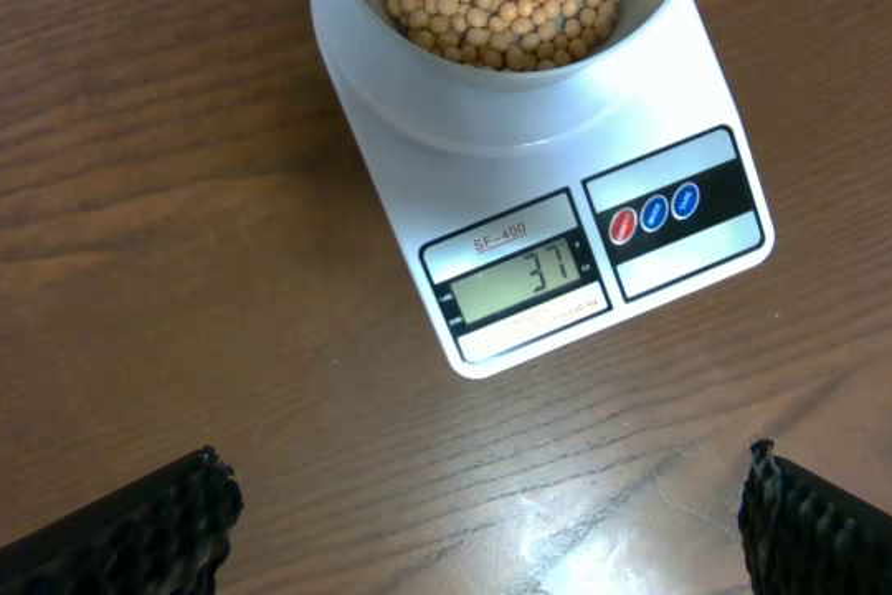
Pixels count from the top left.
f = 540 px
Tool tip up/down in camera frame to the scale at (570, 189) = Up
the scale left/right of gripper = Right
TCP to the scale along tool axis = 0.15 m
